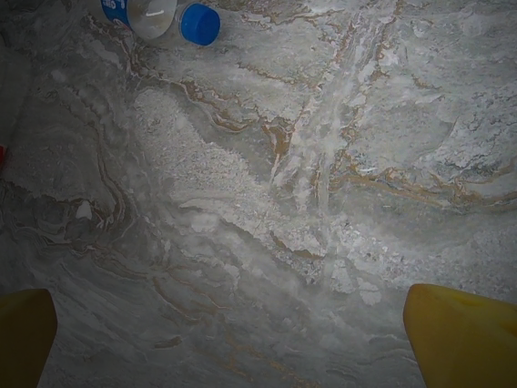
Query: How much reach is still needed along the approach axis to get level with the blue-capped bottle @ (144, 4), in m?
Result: about 0.263 m
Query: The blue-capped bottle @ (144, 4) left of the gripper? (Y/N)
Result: Y
